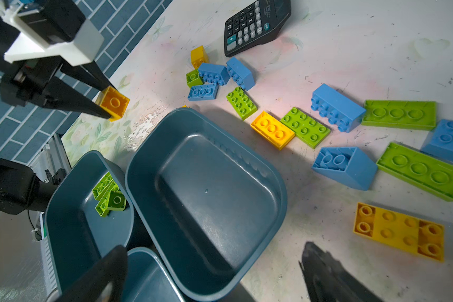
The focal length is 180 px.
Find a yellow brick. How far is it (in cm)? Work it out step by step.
Position in the image: (271, 128)
Edges: (257, 117), (288, 142)
Apparent size = sqrt((288 - 257)^2 + (142 - 117)^2) = 40 px
True size: about 6.6 cm
Distance from the camera = focal length * true size / apparent size = 180 * 6.6 / 40 = 29.7 cm
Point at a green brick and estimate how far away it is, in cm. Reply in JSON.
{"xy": [399, 114], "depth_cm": 22.0}
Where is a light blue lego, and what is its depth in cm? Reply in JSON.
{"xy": [344, 113], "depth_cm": 22.5}
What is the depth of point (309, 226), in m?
0.221
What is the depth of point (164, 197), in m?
0.319
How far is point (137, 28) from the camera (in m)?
0.678
